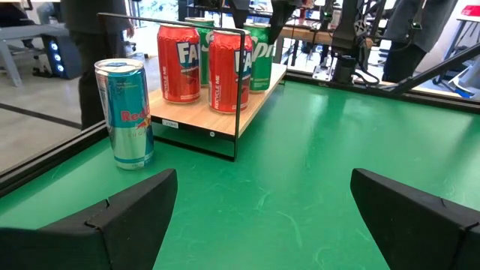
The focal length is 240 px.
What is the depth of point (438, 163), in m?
0.417
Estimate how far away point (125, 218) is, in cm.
6.8
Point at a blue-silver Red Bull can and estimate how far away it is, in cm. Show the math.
Pixel: (129, 112)
Opposite edges: (118, 59), (133, 169)
Apparent size = √((133 − 118)² + (169 − 59)²) = 111 px
True size ≈ 14.1 cm
Depth = focal length × true size / apparent size = 240 × 14.1 / 111 = 30.5 cm
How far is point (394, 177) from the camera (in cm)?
37.0
